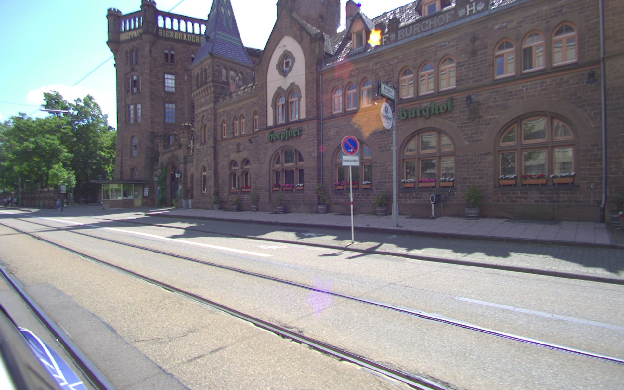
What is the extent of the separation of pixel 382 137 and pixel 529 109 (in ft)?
19.8

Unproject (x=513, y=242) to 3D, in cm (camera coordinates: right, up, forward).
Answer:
(555, -128, 873)

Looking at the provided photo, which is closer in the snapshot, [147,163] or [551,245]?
[551,245]

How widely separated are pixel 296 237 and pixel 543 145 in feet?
31.3

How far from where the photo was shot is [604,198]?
34.8ft

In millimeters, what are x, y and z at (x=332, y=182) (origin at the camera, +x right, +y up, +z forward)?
(1387, 619, 17999)

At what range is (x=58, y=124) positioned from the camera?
57039 mm

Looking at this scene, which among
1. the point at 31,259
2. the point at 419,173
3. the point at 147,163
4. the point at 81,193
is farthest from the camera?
the point at 81,193

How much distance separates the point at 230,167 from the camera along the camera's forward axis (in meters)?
24.5

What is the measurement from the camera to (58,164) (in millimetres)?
55441

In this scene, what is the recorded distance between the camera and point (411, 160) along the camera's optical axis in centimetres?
1527

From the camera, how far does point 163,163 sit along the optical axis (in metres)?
34.6

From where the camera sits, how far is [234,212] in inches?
860

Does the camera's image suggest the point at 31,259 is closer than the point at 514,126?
Yes

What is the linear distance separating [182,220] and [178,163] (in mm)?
12712

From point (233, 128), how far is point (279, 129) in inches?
222

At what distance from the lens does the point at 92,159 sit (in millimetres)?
61700

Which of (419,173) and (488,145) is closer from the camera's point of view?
(488,145)

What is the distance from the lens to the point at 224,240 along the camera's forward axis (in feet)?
37.4

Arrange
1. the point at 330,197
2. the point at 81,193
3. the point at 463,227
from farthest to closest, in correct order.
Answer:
the point at 81,193 > the point at 330,197 > the point at 463,227

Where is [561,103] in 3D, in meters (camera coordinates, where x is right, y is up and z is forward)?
(8.90, 3.07, 11.36)

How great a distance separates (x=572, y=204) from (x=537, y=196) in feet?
3.37

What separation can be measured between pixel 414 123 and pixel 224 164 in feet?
49.1
